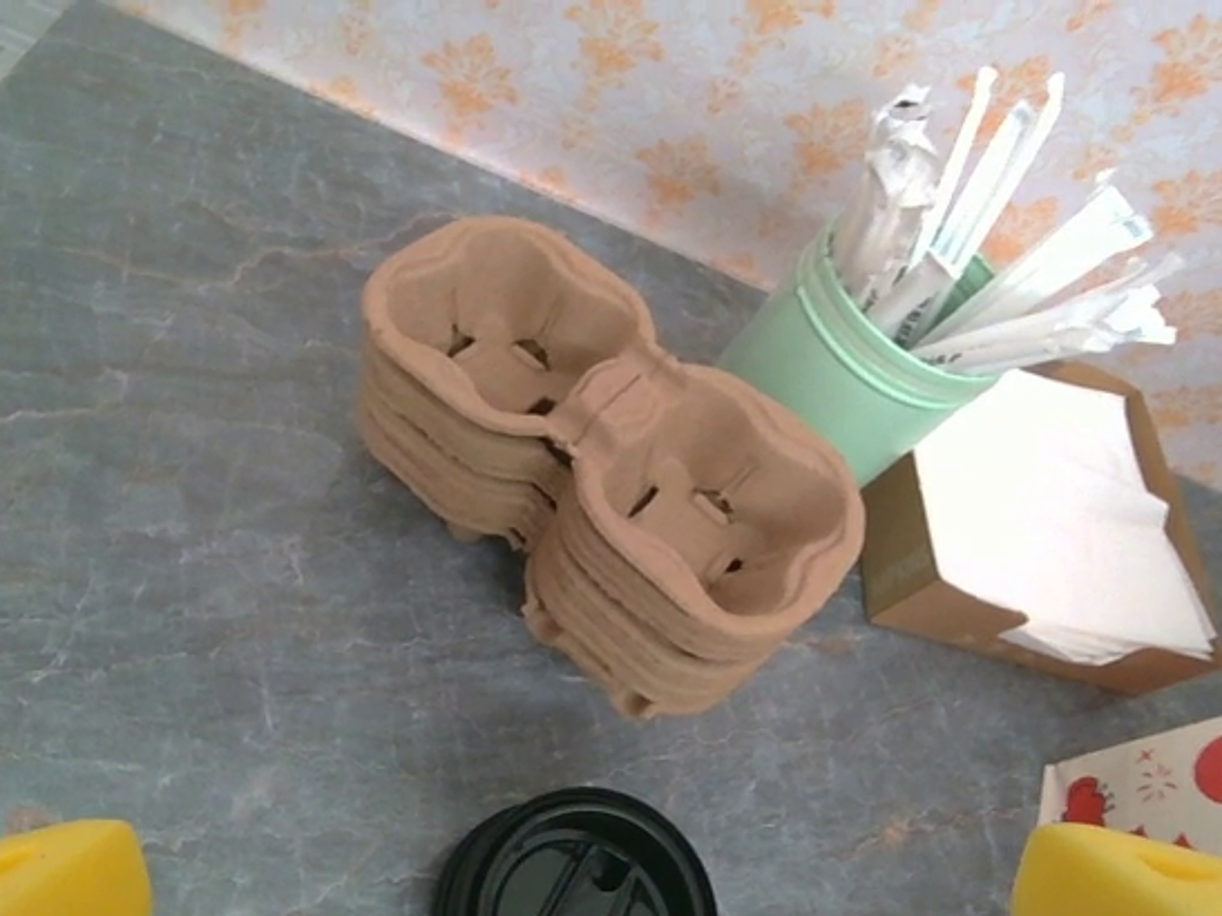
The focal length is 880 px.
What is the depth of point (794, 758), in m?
0.436
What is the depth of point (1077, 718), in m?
0.519
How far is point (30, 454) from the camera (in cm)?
37.0
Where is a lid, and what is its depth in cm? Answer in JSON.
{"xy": [595, 910], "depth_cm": 30.8}
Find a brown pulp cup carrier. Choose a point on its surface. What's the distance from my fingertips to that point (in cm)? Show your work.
Where the fingertips would meet: at (578, 863), depth ≈ 9.4 cm
Brown pulp cup carrier: at (635, 492), depth ≈ 36.1 cm
Forward = object depth − fingertip depth = 36.1 − 9.4 = 26.7 cm
Right of the fingertips ≈ 2.7 cm
Down from the fingertips ≈ -5.3 cm
Total distance = √(forward² + right² + down²) = √(26.7² + 2.7² + (-5.3)²) = 27.4 cm
